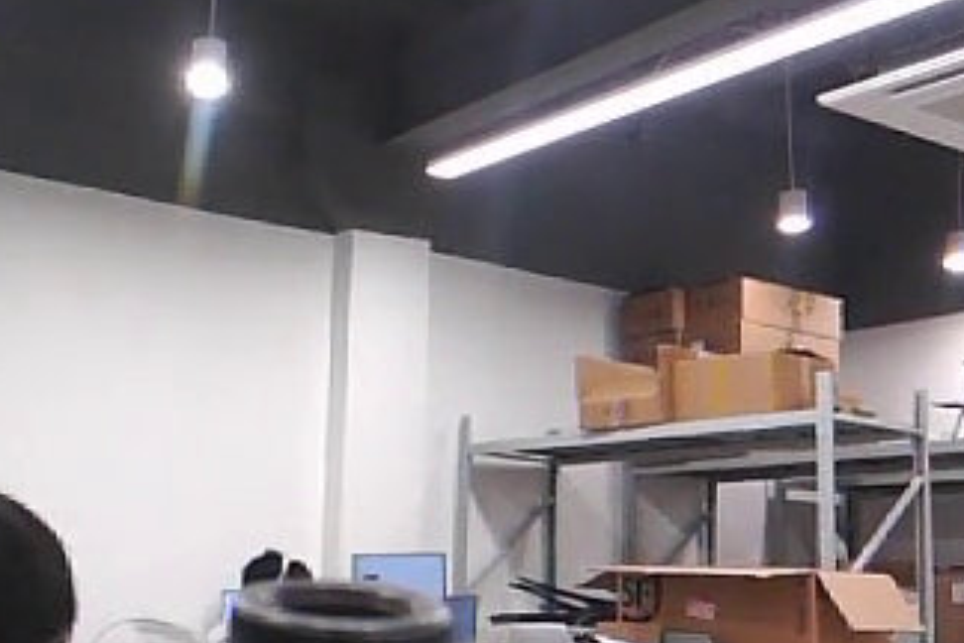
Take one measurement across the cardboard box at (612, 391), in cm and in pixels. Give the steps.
Actual span ~ 27.0 cm
Opposite edges: (579, 395), (659, 386)
Apparent span = sqrt((659 - 579)**2 + (395 - 386)**2) = 81 px
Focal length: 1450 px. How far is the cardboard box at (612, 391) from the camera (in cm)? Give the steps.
Depth = focal length * actual span / apparent span = 1450 * 27.0 / 81 = 483.3 cm
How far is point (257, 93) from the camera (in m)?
4.75
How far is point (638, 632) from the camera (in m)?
3.74
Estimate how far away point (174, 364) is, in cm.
437.2
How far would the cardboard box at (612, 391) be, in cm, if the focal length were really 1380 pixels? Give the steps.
Depth = focal length * actual span / apparent span = 1380 * 27.0 / 81 = 460.0 cm
